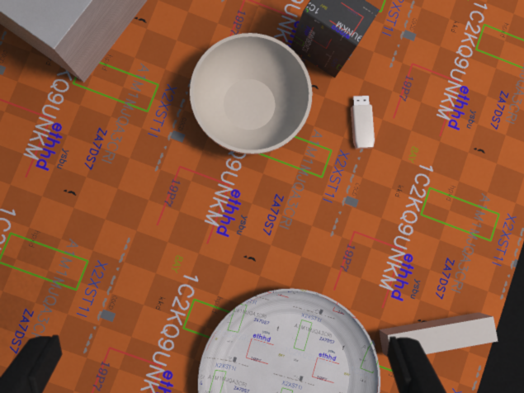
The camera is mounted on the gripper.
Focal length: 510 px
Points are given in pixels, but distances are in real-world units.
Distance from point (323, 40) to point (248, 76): 8 cm
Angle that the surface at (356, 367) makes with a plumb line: 63°
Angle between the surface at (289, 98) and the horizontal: 40°
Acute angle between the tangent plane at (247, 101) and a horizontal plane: 0°
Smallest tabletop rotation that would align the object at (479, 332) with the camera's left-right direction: 9°
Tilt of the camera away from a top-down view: 6°
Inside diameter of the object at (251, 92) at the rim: 10 cm
